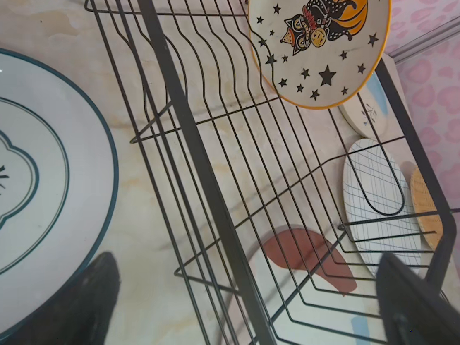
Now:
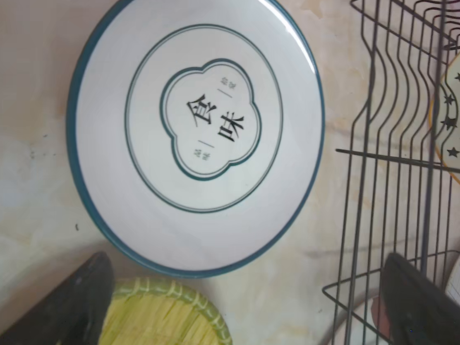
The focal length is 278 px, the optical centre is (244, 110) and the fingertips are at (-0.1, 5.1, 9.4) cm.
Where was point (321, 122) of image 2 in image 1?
[103, 126]
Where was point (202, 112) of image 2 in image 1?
out of view
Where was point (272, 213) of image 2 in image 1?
[81, 238]
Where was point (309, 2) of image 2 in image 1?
[54, 27]
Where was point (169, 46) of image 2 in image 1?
out of view
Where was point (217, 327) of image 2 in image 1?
out of view
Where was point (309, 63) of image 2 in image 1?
[58, 82]
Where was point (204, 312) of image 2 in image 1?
out of view
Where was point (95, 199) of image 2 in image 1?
out of view
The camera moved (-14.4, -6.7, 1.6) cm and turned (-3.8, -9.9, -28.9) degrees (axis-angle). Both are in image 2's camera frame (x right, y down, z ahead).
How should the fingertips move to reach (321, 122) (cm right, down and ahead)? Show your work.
Match in image 1: (103, 126)
Lens distortion: small
Corrected for the turn = (103, 126) rotated by (3.8, 9.9, 28.9) degrees = (170, 53)
Parallax in x = 170 - 321 = -151 px
Pixels from centre = 170 - 244 = -74 px
Depth = (focal length · move right - pixels from centre · move ahead) / parallax = (278 · (-14.4) - (-74) · 1.6) / (-151) = (-4003.2 - (-118.4)) / (-151) = -3884.8 / (-151) = 25.7 cm
Right of the camera = (x - centre x) · depth / focal length = (321 - 244) · 25.7 / 278 = 7.1 cm
Down from the camera = (y - centre y) · depth / focal length = (122 - 110) · 25.7 / 278 = 1.1 cm
Offset = (right, down, depth) - fingertips = (7.1, 1.1, 25.7) - (-0.1, 5.1, 9.4) = (7.2, -4.0, 16.3) cm
Between the fingers? no
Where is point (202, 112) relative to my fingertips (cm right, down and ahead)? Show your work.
Match in image 1: out of view, so can't triangulate
Depth ≈ 21.4 cm
Right of the camera = (x - centre x) · depth / focal length = (202 - 244) · 21.4 / 278 = -3.2 cm
Down from the camera = (y - centre y) · depth / focal length = (112 - 110) · 21.4 / 278 = 0.2 cm
Offset = (right, down, depth) - fingertips = (-3.2, 0.2, 21.4) - (-0.1, 5.1, 9.4) = (-3.1, -4.9, 12.0) cm
Between the fingers? no
